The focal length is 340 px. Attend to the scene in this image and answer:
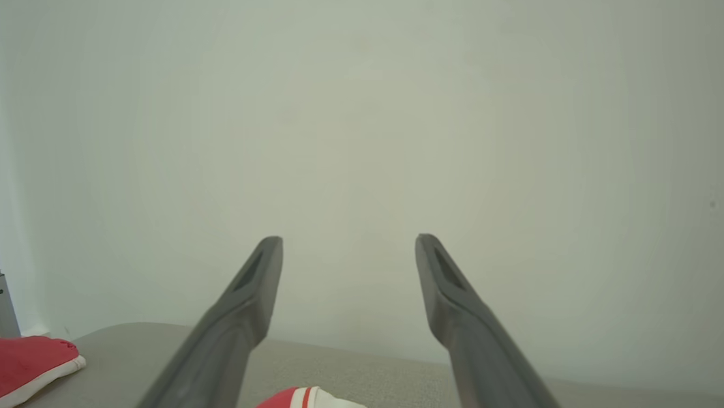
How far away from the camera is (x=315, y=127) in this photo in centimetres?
61.3

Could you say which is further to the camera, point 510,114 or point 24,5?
point 24,5

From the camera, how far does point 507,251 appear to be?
529 mm

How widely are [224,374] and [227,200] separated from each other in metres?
0.655

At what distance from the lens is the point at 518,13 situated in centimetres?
49.1

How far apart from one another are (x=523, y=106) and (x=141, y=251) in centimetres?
79.2

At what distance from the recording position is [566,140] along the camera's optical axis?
48.7 centimetres

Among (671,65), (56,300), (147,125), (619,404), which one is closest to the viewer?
(619,404)

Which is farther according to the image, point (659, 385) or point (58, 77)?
point (58, 77)

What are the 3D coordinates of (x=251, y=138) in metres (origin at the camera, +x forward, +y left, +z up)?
(0.650, 0.210, 0.126)

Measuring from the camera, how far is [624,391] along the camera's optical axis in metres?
0.344

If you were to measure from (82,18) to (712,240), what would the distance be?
3.918 ft

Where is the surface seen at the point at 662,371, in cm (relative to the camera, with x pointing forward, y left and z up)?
(46.4, -46.4, -25.6)

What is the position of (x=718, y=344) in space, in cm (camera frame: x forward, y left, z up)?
(43.7, -52.6, -20.4)

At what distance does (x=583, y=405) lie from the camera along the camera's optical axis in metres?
0.320

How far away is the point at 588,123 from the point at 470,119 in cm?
16.4

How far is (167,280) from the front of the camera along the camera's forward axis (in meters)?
0.707

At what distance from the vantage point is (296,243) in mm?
650

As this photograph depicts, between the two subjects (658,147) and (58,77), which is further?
(58,77)

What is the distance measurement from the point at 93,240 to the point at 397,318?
0.711 metres

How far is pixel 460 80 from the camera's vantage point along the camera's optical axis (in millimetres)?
528

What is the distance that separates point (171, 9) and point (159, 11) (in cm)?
2.8

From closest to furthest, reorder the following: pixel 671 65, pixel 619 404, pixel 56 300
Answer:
1. pixel 619 404
2. pixel 671 65
3. pixel 56 300
